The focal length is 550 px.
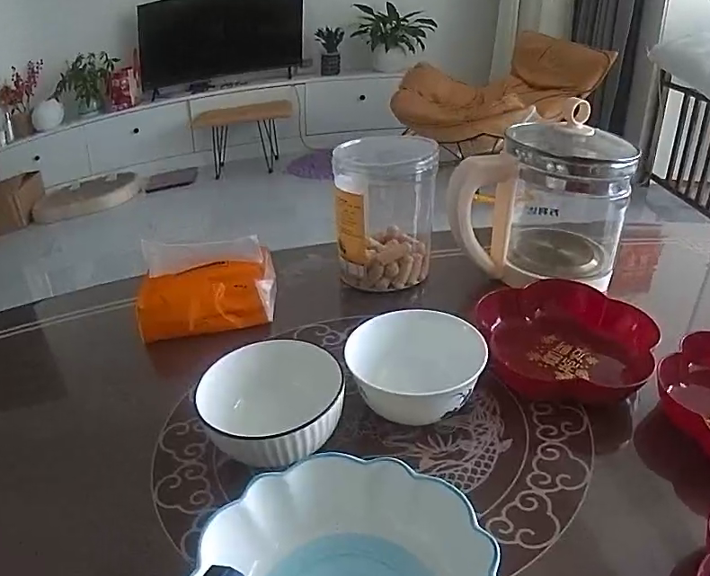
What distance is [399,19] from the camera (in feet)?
8.822

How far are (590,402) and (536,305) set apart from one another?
0.141 metres

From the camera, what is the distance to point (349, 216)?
22.97 inches

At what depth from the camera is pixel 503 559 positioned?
0.318 meters

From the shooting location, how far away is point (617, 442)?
40.0cm

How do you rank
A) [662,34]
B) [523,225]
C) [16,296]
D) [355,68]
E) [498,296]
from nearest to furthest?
[498,296], [523,225], [16,296], [662,34], [355,68]

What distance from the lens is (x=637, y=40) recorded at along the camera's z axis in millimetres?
2225

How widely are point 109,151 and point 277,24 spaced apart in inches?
41.42

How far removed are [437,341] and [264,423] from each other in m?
0.160

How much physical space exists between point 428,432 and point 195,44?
9.167 feet

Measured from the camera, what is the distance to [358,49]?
2.812 m

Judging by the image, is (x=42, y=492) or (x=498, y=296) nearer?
(x=42, y=492)

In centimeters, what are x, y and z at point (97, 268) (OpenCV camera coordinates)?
(-100.6, -12.3, 199.8)

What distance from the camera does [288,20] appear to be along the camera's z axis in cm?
266.8

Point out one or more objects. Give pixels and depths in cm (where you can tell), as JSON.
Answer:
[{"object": "black-rimmed bowl", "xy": [270, 405], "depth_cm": 42.8}, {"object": "orange tissue pack", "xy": [208, 297], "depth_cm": 56.0}, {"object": "clear snack jar", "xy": [386, 212]}, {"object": "glass kettle", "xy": [570, 203]}]

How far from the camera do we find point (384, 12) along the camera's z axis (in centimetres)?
272.5

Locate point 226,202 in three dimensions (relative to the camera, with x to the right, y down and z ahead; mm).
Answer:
(-571, -386, 2378)

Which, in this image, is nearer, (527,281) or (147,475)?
(147,475)
